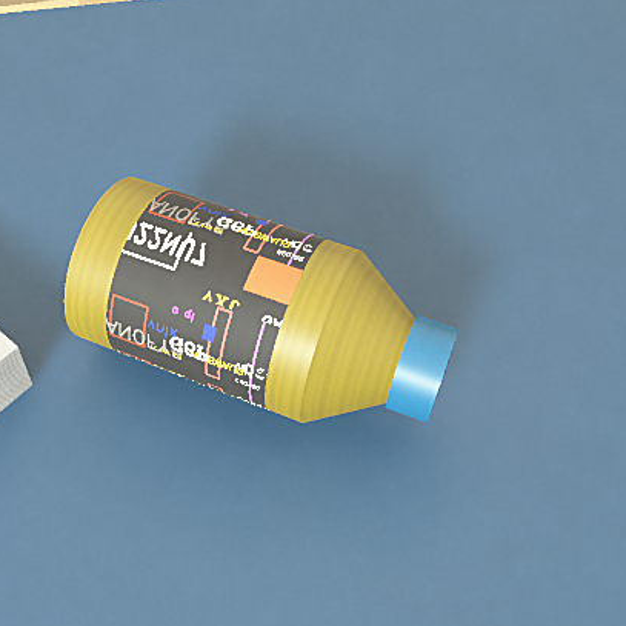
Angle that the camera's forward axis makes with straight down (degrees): 35
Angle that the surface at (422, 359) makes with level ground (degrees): 23
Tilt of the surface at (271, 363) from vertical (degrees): 29
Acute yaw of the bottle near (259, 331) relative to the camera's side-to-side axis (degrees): 21
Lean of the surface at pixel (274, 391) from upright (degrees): 8
